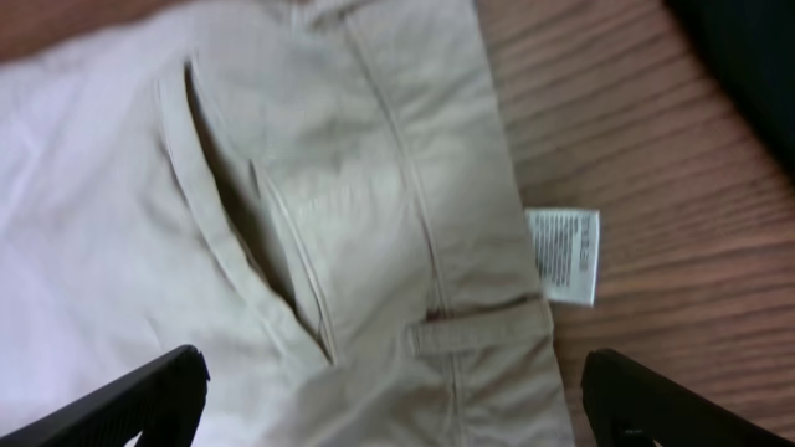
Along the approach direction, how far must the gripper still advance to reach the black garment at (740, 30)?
around 0.104 m
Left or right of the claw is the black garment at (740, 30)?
right
